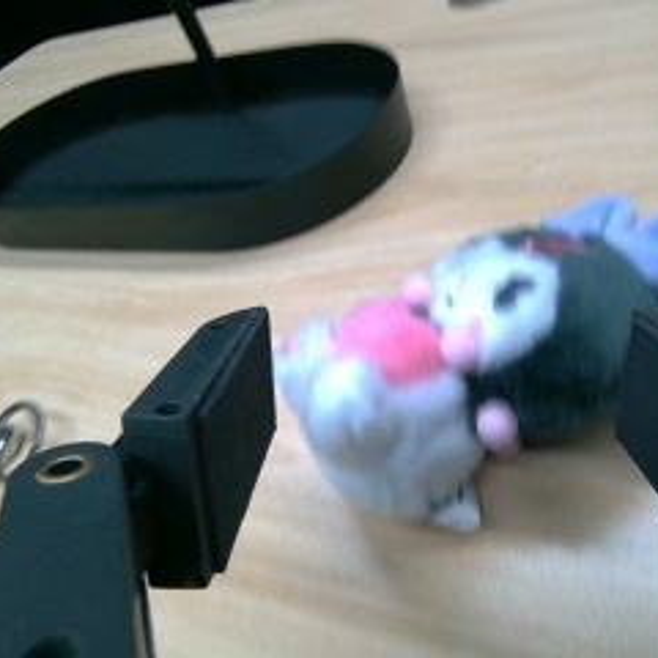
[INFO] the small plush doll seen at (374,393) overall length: 2 inches
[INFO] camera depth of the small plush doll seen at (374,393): 5 inches
